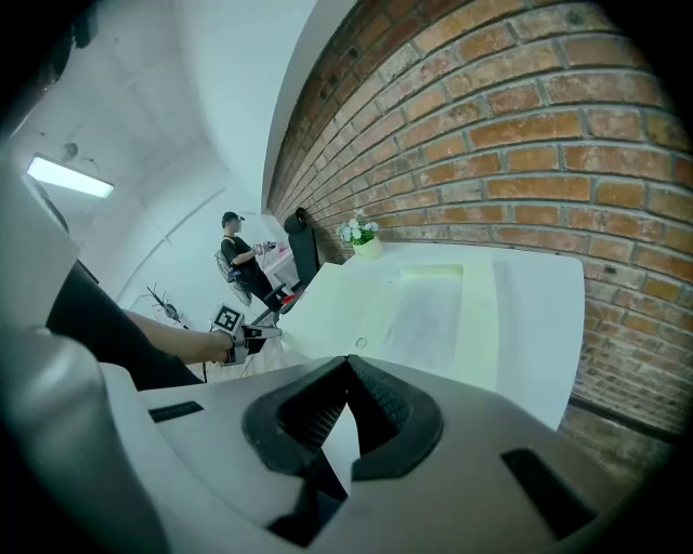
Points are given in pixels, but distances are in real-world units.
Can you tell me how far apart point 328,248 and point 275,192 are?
0.846 meters

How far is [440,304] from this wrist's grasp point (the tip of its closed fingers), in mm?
315

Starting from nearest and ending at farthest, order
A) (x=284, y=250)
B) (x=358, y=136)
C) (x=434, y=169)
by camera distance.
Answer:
(x=434, y=169)
(x=358, y=136)
(x=284, y=250)

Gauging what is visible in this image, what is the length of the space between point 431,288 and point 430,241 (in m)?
0.230

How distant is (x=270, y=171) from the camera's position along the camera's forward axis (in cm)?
98.6

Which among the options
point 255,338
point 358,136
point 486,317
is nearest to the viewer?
point 486,317

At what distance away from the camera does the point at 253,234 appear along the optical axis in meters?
2.314

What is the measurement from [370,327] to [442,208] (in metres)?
0.393

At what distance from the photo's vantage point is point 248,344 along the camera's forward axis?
0.395 metres

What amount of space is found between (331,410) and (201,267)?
116.70 inches

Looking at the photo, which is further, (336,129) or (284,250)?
(284,250)

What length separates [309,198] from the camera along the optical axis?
104.0 centimetres

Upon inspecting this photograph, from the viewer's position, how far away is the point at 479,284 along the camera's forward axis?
0.313 m

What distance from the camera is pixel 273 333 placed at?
1.445ft

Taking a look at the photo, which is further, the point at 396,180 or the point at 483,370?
the point at 396,180

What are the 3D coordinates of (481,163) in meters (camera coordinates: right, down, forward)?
(0.291, -0.248, 0.260)

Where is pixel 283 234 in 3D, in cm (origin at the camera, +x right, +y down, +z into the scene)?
(-106.6, -68.0, 250.7)

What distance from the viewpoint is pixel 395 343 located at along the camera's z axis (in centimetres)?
33.3

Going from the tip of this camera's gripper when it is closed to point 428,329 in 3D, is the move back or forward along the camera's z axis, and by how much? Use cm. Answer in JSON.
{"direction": "forward", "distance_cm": 20.6}

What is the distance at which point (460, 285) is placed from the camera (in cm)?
34.2

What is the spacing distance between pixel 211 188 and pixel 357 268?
276.8cm

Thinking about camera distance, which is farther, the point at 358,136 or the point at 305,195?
the point at 305,195

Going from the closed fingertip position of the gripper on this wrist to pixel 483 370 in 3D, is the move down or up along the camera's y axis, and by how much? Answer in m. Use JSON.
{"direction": "down", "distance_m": 0.099}

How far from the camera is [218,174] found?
1.884 meters

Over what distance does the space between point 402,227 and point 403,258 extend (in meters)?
0.130

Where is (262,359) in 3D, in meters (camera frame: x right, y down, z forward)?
(-1.103, 1.069, 1.822)

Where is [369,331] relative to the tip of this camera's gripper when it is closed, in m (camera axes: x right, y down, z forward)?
(0.059, 0.086, 0.290)
